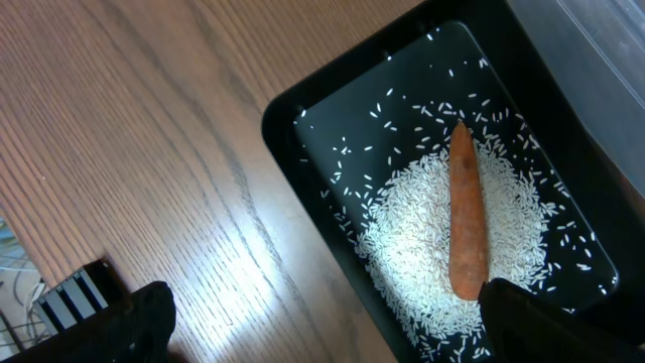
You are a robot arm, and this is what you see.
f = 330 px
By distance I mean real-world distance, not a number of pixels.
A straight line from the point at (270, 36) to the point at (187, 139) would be 11 centimeters long.
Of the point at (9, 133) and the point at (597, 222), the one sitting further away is the point at (9, 133).
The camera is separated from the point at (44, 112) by 29 centimeters.
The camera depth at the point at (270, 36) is 27 centimeters.
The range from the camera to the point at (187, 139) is 28 centimeters.
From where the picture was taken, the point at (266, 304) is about 28 centimeters away.
